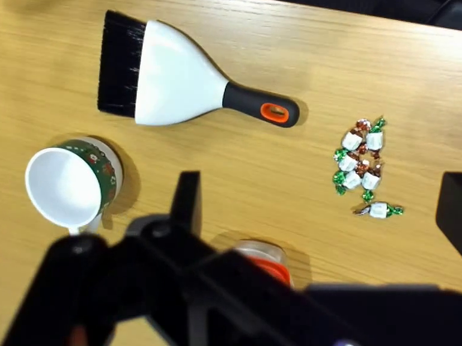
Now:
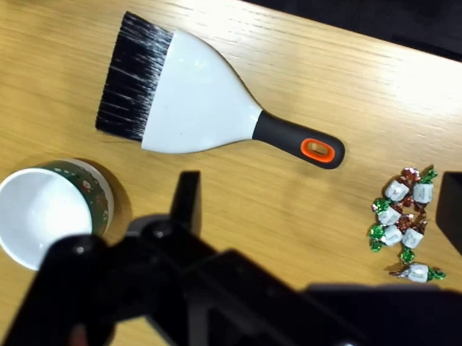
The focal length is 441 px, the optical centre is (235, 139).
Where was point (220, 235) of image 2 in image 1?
[210, 190]
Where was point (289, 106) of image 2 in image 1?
[253, 74]
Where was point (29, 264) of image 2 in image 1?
[61, 223]
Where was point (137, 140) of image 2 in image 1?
[132, 117]
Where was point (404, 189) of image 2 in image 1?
[357, 139]
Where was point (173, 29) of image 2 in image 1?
[147, 20]
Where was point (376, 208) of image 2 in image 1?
[337, 157]
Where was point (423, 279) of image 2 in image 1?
[383, 215]
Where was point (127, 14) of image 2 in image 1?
[108, 12]
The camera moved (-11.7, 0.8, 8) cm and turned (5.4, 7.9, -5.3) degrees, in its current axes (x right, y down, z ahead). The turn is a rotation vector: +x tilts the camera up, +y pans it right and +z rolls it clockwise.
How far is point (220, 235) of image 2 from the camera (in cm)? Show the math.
Match in image 1: (210, 190)
Lens distortion: small
Without the rotation = (210, 190) rotated by (-5.4, -7.9, 5.3) degrees = (141, 229)
Disparity in x = 141 - 220 = -79 px
Pixels from centre = 141 - 235 = -94 px
Depth = (focal length * move right - pixels from centre * move ahead) / disparity = (441 * (-11.7) - (-94) * 8) / (-79) = (-5159.7 - (-752)) / (-79) = -4407.7 / (-79) = 55.8 cm
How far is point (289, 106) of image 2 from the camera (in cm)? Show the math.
Match in image 1: (253, 74)
Lens distortion: small
Without the rotation = (253, 74) rotated by (-5.4, -7.9, 5.3) degrees = (196, 115)
Disparity in x = 196 - 289 = -93 px
Pixels from centre = 196 - 235 = -39 px
Depth = (focal length * move right - pixels from centre * move ahead) / disparity = (441 * (-11.7) - (-39) * 8) / (-93) = (-5159.7 - (-312)) / (-93) = -4847.7 / (-93) = 52.1 cm
